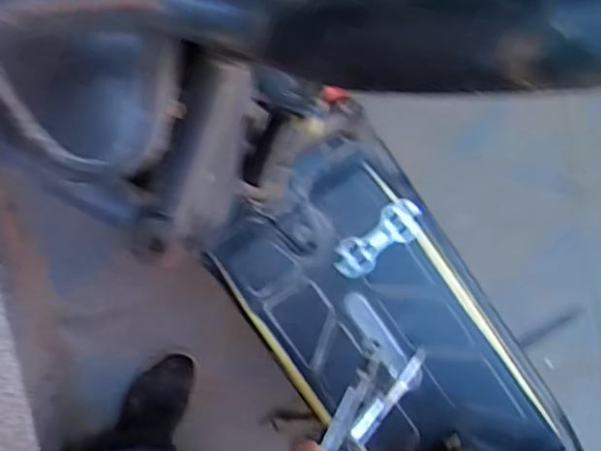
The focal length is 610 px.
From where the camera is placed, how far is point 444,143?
1506 mm

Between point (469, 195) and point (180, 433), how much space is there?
833 millimetres

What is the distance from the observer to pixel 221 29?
18.4 centimetres

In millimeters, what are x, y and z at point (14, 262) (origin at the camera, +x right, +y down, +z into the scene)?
(-463, 61, 1001)

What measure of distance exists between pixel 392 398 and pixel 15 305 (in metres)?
0.686

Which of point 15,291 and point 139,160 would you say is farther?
point 15,291

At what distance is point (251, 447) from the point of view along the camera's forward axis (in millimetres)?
1052

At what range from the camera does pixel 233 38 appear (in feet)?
0.608

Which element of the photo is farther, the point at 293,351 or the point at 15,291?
the point at 15,291

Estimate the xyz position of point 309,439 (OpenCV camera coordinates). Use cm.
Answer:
(0.8, 20.4, 57.3)

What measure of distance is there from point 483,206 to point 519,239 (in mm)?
129

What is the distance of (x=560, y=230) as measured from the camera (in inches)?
47.21

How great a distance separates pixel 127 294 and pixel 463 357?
1.931 ft

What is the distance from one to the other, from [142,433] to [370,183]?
57.0cm

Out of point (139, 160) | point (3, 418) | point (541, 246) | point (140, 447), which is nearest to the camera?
point (139, 160)

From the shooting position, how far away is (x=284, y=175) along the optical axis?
2.426 feet

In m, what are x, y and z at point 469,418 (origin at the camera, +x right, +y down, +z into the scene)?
(0.237, 0.270, 0.838)

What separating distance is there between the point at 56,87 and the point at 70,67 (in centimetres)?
1.1

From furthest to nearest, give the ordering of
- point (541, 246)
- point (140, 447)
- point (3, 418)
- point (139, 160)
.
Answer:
point (541, 246), point (140, 447), point (3, 418), point (139, 160)

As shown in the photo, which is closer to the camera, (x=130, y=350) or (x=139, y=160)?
(x=139, y=160)

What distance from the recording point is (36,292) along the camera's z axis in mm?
1018

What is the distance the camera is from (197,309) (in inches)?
42.35

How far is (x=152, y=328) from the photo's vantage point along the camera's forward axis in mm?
1072
